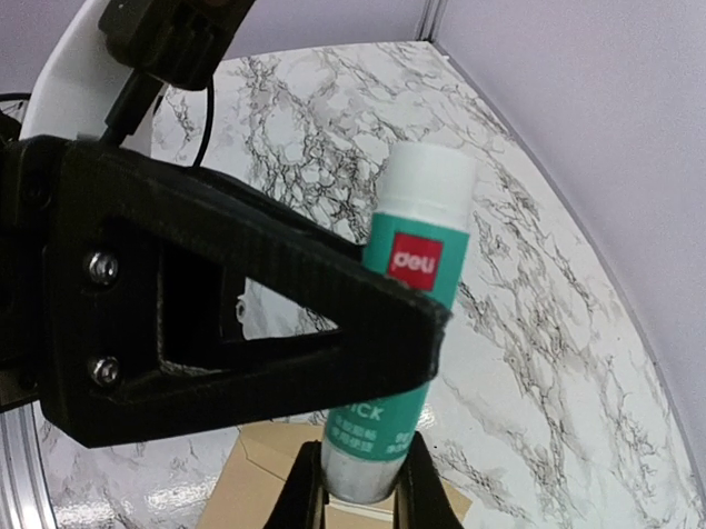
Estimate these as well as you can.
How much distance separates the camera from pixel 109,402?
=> 6.3 cm
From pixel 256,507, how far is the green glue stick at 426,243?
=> 31.1 cm
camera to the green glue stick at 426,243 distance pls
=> 6.5 cm
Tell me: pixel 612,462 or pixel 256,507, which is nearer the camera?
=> pixel 256,507
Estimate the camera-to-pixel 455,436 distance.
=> 33.1 cm
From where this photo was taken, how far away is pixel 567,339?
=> 39.8 cm
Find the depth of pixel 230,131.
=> 47.1 cm
